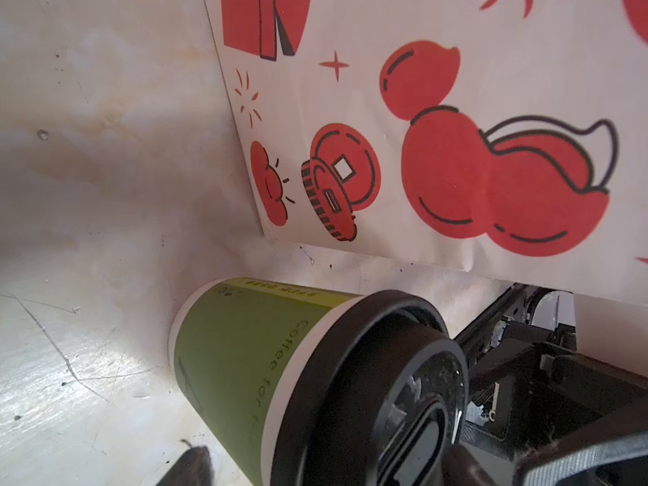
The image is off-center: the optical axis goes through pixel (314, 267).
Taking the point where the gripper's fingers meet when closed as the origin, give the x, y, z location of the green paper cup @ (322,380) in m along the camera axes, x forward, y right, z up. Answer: 0.012, 0.001, 0.018
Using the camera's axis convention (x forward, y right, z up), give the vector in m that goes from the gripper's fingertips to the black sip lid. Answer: 0.008, 0.016, 0.014
